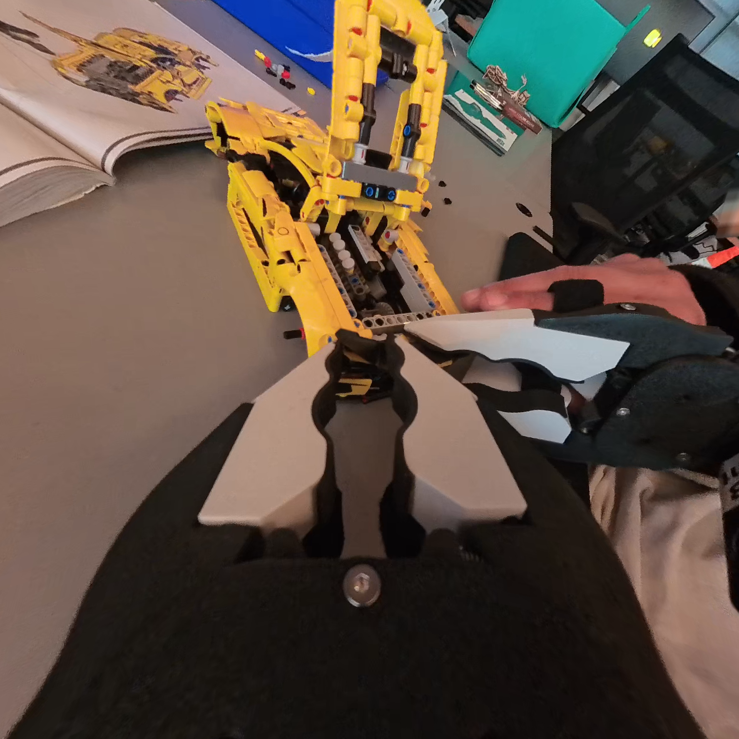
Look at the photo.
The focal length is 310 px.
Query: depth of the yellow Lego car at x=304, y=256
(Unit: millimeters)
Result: roughly 172 millimeters
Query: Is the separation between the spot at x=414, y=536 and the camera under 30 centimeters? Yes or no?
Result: yes
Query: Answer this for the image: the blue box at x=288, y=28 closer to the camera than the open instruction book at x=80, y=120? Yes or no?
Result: no
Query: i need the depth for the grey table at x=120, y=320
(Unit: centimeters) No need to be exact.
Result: roughly 16 centimeters
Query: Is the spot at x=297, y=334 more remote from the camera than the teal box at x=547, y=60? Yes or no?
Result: no
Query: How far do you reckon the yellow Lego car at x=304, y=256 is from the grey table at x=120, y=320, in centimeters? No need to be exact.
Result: roughly 10 centimeters
